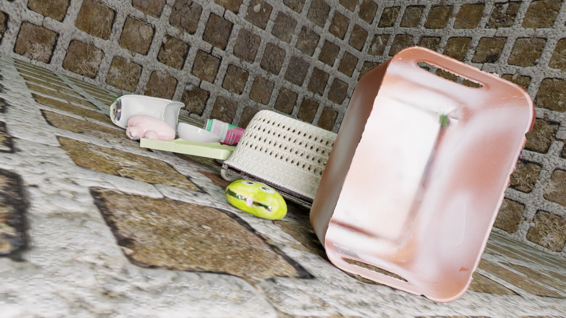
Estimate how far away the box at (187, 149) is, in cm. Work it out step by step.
Edges: (140, 139), (231, 153)
Actual span ≈ 18.2 cm
Span in pixels = √((231 - 140)² + (153 - 139)²) = 92 px
Focal length ≈ 410 px
Distance = focal length × actual span / span in pixels = 410 × 18.2 / 92 = 81.1 cm
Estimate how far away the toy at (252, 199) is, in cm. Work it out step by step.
Edges: (226, 186), (287, 210)
Actual span ≈ 9.3 cm
Span in pixels = √((287 - 226)² + (210 - 186)²) = 66 px
Distance = focal length × actual span / span in pixels = 410 × 9.3 / 66 = 57.8 cm
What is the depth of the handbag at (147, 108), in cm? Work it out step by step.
Edges: (110, 110), (179, 114)
Actual span ≈ 17.4 cm
Span in pixels = √((179 - 110)² + (114 - 110)²) = 69 px
Distance = focal length × actual span / span in pixels = 410 × 17.4 / 69 = 103.4 cm
